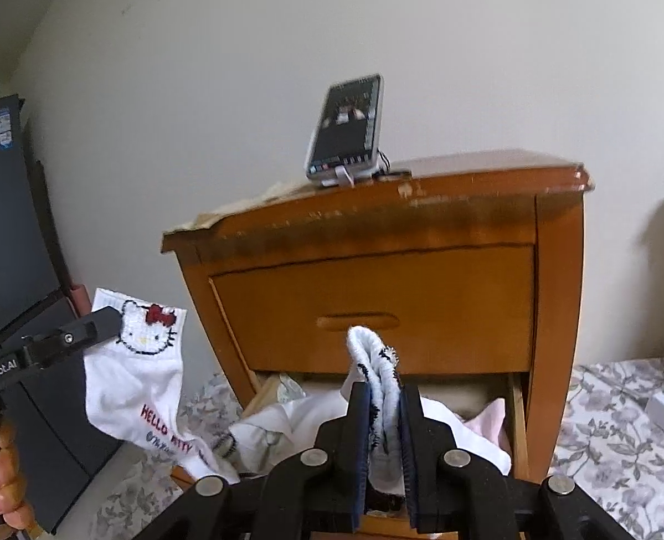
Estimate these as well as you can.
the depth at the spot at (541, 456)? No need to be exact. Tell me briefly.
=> Around 34 cm.
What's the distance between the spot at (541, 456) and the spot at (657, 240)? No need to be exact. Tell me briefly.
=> 53 cm
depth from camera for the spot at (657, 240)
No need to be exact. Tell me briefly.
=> Roughly 46 cm from the viewpoint.
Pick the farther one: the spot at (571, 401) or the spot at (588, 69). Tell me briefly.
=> Looks like the spot at (571, 401).
